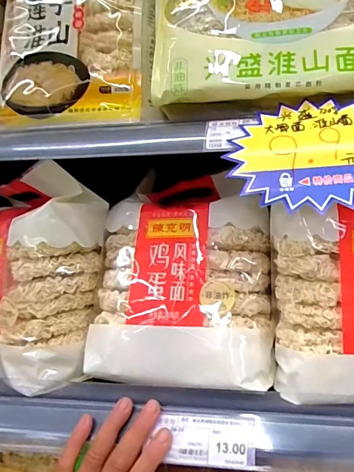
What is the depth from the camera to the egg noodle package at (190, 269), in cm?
40.4
